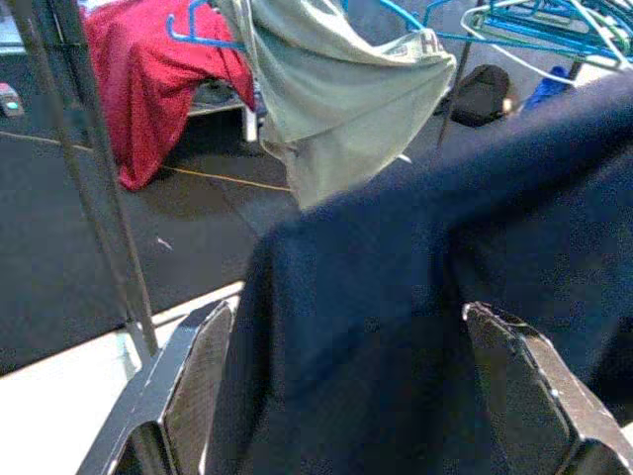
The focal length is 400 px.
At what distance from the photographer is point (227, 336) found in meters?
0.104

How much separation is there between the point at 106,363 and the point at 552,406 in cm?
111.9

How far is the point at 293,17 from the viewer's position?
47.0 cm

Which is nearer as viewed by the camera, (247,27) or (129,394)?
(129,394)

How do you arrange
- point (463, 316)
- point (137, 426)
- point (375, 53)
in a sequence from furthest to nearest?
point (375, 53) > point (463, 316) > point (137, 426)

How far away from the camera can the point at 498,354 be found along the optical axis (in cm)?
8.9

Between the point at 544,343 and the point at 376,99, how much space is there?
1.567ft

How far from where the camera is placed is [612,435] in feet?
0.208

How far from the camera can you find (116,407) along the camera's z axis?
0.068m

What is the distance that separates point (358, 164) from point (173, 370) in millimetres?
519

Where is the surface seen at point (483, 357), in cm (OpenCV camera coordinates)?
(3.9, 2.9, 9.6)

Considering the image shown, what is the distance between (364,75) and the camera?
0.499 metres

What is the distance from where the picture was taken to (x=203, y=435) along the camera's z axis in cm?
8.2

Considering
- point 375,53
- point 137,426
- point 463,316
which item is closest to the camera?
point 137,426

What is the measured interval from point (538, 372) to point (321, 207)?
6.6cm

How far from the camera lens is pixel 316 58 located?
499 mm

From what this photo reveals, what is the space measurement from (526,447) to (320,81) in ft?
1.627

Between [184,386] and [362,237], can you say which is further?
[362,237]

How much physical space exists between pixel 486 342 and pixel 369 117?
476 mm

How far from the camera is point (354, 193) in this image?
113 millimetres

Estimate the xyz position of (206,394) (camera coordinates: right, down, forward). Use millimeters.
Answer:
(-24, 33, 84)

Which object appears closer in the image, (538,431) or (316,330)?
(538,431)

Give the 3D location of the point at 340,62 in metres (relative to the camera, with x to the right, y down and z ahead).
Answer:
(0.025, -0.216, 0.494)
